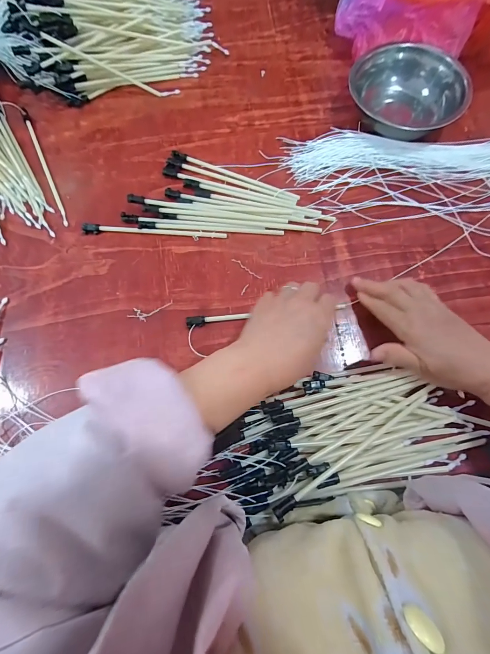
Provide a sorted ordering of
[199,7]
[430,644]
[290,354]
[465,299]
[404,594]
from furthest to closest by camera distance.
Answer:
[199,7]
[465,299]
[290,354]
[404,594]
[430,644]

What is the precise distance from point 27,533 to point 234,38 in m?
0.73

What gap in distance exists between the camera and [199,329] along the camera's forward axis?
38.4 cm

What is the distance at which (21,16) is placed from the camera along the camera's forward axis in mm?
449

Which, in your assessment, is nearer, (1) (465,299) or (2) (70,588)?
(2) (70,588)

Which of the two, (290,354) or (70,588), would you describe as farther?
(290,354)

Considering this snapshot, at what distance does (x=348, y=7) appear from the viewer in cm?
48.6

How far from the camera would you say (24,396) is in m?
0.37

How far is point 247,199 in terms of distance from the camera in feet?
1.43

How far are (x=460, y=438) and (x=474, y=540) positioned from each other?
0.490 feet

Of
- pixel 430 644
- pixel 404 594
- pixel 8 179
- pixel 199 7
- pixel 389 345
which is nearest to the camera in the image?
pixel 430 644

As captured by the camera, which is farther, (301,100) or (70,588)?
(301,100)

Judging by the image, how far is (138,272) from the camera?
0.41 metres

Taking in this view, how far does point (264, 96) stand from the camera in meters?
0.50

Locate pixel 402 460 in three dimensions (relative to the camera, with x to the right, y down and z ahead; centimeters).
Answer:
(16.7, 14.1, 32.3)

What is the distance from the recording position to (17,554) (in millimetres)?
163

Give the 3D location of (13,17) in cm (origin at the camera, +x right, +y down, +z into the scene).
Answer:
(-34.0, -45.4, 44.9)

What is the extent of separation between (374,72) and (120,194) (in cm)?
40.5

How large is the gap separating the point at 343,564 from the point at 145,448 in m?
0.15

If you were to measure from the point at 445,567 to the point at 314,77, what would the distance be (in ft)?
2.13

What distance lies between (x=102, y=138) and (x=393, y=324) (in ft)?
1.67

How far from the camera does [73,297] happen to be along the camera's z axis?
0.40 meters

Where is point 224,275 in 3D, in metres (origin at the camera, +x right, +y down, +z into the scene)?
(-0.027, -0.069, 0.407)
